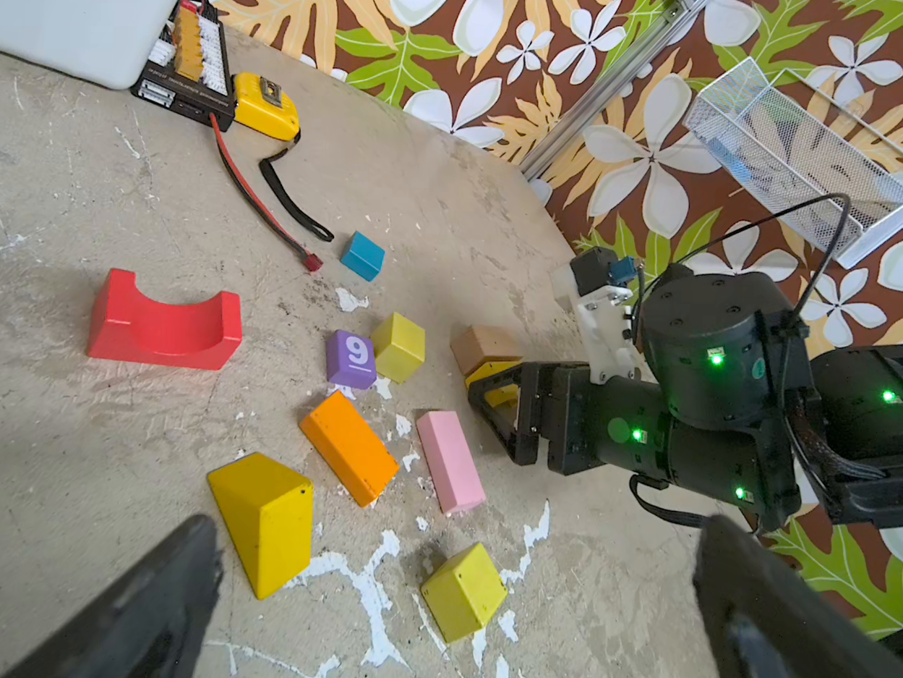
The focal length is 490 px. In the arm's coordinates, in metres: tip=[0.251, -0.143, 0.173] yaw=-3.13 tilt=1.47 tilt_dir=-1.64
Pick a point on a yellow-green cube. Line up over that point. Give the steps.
Yellow-green cube: pixel (463, 592)
Spot straight below the gripper: below the picture
Error right in the picture ≈ 0.119 m
Error up in the picture ≈ 0.072 m
Picture right, in the arm's axes = (cos(yaw), sin(yaw)) = (cos(-3.13), sin(-3.13)) = (-1.000, -0.012)
Picture up, in the arm's axes = (-sin(yaw), cos(yaw)) = (0.012, -1.000)
Move = error right × picture right + error up × picture up = 0.119 × (-1.000, -0.012) + 0.072 × (0.012, -1.000) = (-0.118, -0.073) m
Target = tip + move = (0.251, -0.143) + (-0.118, -0.073) = (0.133, -0.216) m
Distance to move = √((-0.118)² + (-0.073)²) = 0.139 m
Lined up before moving (within 0.02 m)? 0.139 ≥ 0.02, so no
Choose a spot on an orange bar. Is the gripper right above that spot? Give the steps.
Orange bar: pixel (337, 430)
Spot straight below the gripper: below the picture
Error right in the picture ≈ 0.036 m
Error up in the picture ≈ 0.134 m
Picture right, in the arm's axes = (cos(yaw), sin(yaw)) = (cos(-3.13), sin(-3.13)) = (-1.000, -0.012)
Picture up, in the arm's axes = (-sin(yaw), cos(yaw)) = (0.012, -1.000)
Move = error right × picture right + error up × picture up = 0.036 × (-1.000, -0.012) + 0.134 × (0.012, -1.000) = (-0.034, -0.134) m
Target = tip + move = (0.251, -0.143) + (-0.034, -0.134) = (0.217, -0.277) m
Distance to move = √((-0.034)² + (-0.134)²) = 0.138 m
Lined up (within 0.02 m)? 0.138 ≥ 0.02, so no
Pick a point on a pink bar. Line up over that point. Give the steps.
Pink bar: pixel (439, 427)
Spot straight below the gripper: below the picture
Error right in the picture ≈ 0.107 m
Error up in the picture ≈ 0.170 m
Picture right, in the arm's axes = (cos(yaw), sin(yaw)) = (cos(-3.13), sin(-3.13)) = (-1.000, -0.012)
Picture up, in the arm's axes = (-sin(yaw), cos(yaw)) = (0.012, -1.000)
Move = error right × picture right + error up × picture up = 0.107 × (-1.000, -0.012) + 0.170 × (0.012, -1.000) = (-0.105, -0.171) m
Target = tip + move = (0.251, -0.143) + (-0.105, -0.171) = (0.146, -0.314) m
Distance to move = √((-0.105)² + (-0.171)²) = 0.201 m
Lined up before moving (within 0.02 m)? 0.201 ≥ 0.02, so no
